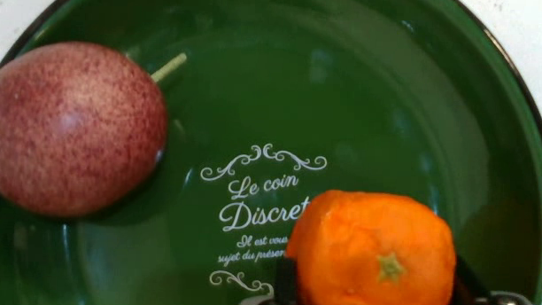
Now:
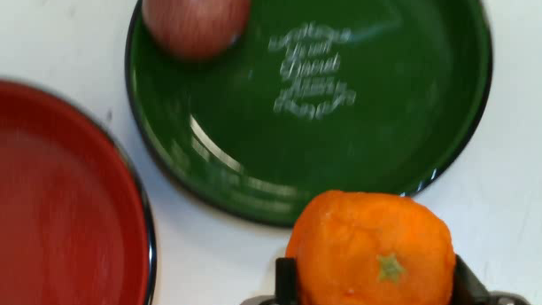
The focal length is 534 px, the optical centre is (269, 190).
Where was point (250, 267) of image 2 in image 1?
out of view
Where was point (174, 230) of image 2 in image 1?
out of view
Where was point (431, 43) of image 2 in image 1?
[454, 180]
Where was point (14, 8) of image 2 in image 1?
out of view
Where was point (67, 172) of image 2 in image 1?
out of view
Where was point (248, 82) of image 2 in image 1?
[169, 238]
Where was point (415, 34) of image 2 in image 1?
[428, 163]
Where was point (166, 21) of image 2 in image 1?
[11, 175]
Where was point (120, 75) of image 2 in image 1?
out of view
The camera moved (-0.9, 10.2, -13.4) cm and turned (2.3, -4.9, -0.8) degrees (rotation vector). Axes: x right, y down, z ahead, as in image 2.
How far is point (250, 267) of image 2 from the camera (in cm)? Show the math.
Same point in image 1: out of view, so can't triangulate
Estimated depth ≈ 34.2 cm
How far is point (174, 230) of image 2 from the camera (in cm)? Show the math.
Same point in image 1: out of view, so can't triangulate
Estimated depth ≈ 35.1 cm
